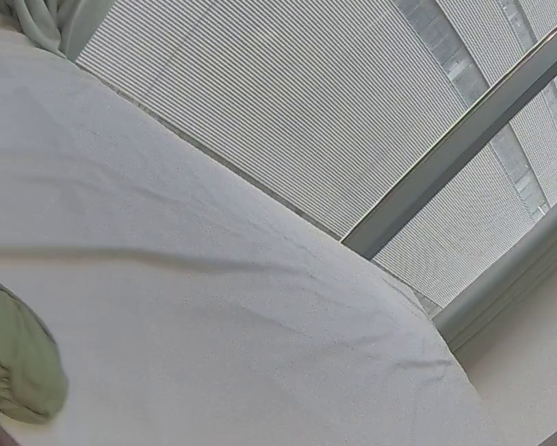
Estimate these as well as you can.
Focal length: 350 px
Q: Find the depth of the point at (551, 58). Answer in feet.
A: approximately 4.0 ft
Q: Please compare the point at (478, 216) and the point at (243, 429) and say which is nearer to the camera.
A: the point at (243, 429)
Q: In this picture, how far from the camera is the point at (198, 158)? Answer in feet.
A: approximately 3.6 ft
Q: Let me know the depth of the point at (349, 299). Answer in feet.
A: approximately 3.3 ft
Q: Which of these two is further from the camera: the point at (422, 283), the point at (410, 83)?
A: the point at (422, 283)
